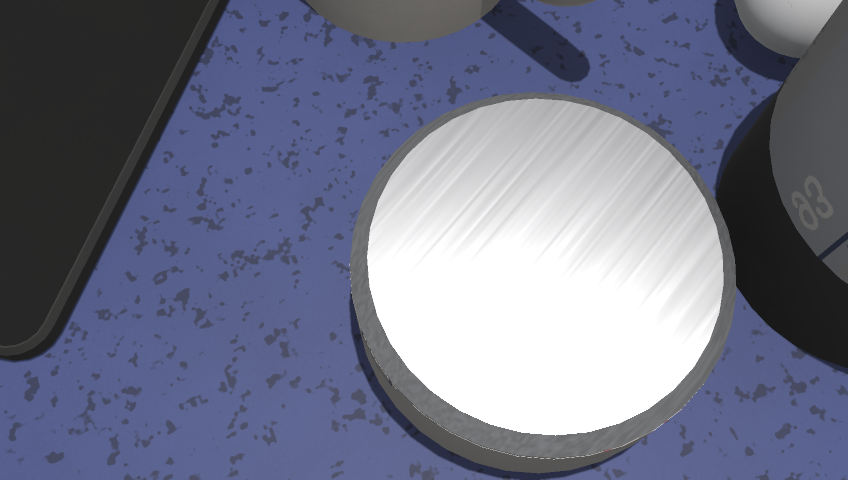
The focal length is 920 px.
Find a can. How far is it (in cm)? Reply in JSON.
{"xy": [540, 281], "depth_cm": 19.7}
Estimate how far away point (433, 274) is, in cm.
19.7
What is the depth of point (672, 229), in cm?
20.1
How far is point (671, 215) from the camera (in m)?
0.20
